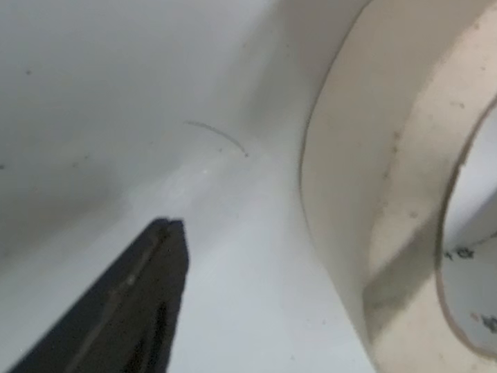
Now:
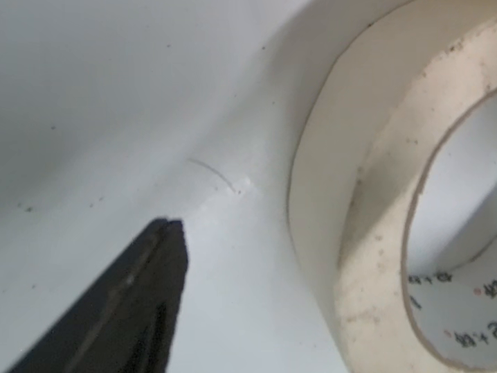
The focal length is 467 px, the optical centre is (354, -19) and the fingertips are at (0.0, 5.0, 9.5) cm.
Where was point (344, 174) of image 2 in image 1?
[375, 140]
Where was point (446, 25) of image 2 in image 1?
out of view
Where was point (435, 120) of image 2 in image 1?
[484, 80]
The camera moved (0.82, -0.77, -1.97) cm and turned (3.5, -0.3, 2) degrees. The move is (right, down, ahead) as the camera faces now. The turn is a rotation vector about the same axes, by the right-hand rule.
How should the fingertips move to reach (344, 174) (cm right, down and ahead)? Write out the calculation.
Match in image 1: (375, 140)
Lens distortion: small
With the camera's turn undone = (375, 140) rotated by (-3.5, 0.3, -2) degrees = (384, 172)
Disparity in x = 384 - 344 = 40 px
Pixels from centre = 384 - 354 = 30 px
Depth = (focal length · move right - pixels from centre · move ahead) / disparity = (467 · 0.82 - 30 · (-1.97)) / 40 = (382.94 - (-59.1)) / 40 = 442.04 / 40 = 11.1 cm
Right of the camera ≈ -0.3 cm
Down from the camera ≈ 4.3 cm
From the fingertips = (right, down, depth) - fingertips = (-0.3, 4.3, 11.1) - (0.0, 5.0, 9.5) = (-0.3, -0.7, 1.6) cm
Between the fingers? no
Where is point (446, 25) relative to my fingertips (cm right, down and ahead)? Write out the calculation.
Match in image 1: out of view, so can't triangulate
Estimated depth ≈ 12.3 cm
Right of the camera = (x - centre x) · depth / focal length = (446 - 354) · 12.3 / 467 = 2.4 cm
Down from the camera = (y - centre y) · depth / focal length = (25 - (-19)) · 12.3 / 467 = 1.2 cm
From the fingertips = (right, down, depth) - fingertips = (2.4, 1.2, 12.3) - (0.0, 5.0, 9.5) = (2.4, -3.8, 2.8) cm
Between the fingers? no
